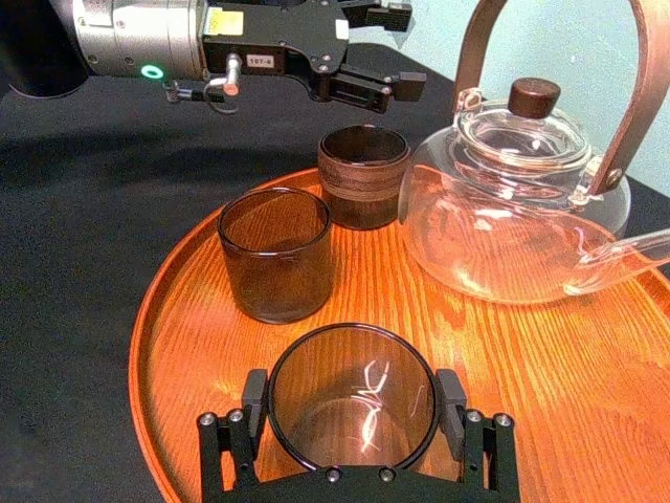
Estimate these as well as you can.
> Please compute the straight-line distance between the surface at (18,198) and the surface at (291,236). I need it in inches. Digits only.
10.8
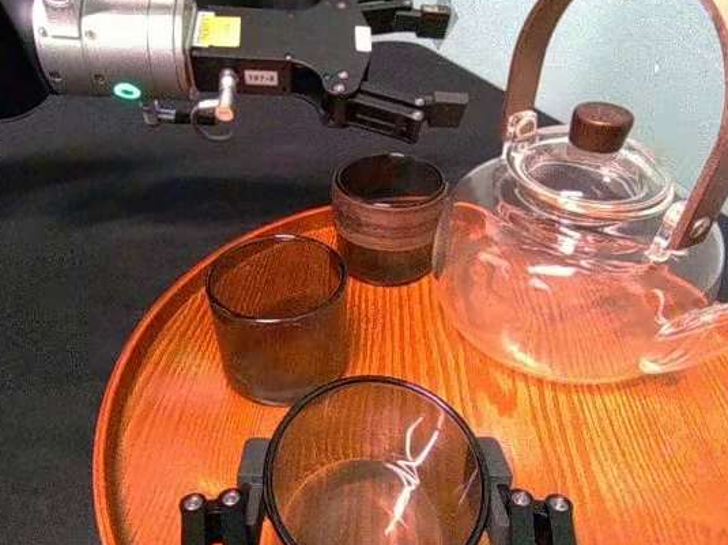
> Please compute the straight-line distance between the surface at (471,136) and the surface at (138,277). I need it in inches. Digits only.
13.2
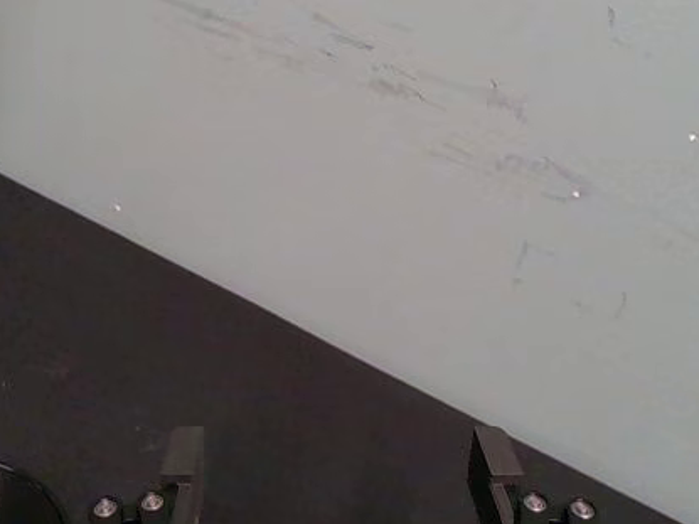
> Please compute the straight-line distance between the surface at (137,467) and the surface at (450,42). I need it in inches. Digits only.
10.5
